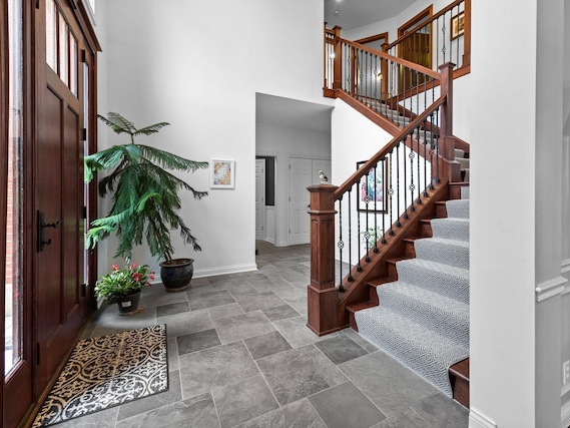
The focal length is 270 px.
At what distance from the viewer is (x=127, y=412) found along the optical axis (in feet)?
4.77

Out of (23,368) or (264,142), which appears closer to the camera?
(23,368)

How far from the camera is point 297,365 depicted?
1.80 metres

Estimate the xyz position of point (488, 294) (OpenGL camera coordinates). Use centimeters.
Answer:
(88, -34, -114)

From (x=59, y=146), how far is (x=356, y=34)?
750cm

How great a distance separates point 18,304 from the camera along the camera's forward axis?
1445mm

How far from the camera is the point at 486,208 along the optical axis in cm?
113

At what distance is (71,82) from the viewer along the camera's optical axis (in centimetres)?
234

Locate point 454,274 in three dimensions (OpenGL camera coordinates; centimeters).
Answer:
(127, -45, -200)

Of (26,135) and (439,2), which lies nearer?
(26,135)

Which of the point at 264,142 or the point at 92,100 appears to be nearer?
the point at 92,100

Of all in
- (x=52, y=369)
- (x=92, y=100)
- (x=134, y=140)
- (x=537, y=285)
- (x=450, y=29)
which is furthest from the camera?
(x=450, y=29)

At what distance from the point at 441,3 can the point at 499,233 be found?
20.9 ft

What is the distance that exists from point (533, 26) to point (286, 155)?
5367mm

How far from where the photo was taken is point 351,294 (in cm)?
234

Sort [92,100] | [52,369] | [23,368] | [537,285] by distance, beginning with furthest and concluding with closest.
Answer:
[92,100]
[52,369]
[23,368]
[537,285]

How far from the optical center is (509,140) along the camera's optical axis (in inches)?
41.2

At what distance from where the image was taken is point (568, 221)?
1.29m

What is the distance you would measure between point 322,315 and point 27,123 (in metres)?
2.21

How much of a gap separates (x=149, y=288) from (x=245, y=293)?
4.25 feet

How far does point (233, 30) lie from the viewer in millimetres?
4061

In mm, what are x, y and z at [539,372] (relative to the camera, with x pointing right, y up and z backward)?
(990, -614, -1022)

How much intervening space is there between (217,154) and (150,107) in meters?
1.02
